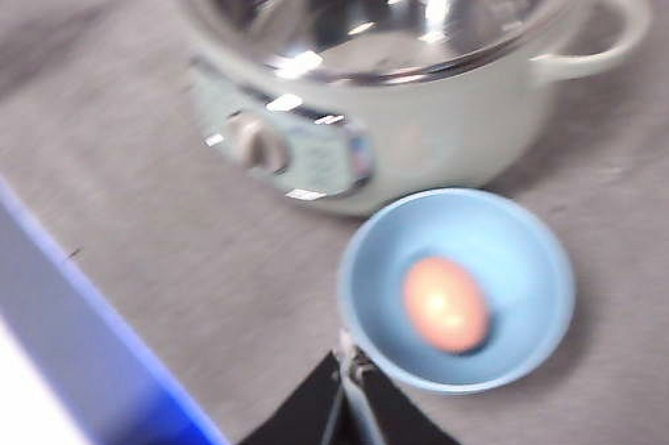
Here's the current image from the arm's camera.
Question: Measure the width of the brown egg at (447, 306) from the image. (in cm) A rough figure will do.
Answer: It's about 4cm across.

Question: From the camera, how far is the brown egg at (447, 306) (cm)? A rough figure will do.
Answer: The camera is 33cm from the brown egg at (447, 306).

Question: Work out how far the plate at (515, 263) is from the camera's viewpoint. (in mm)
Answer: Approximately 357mm.

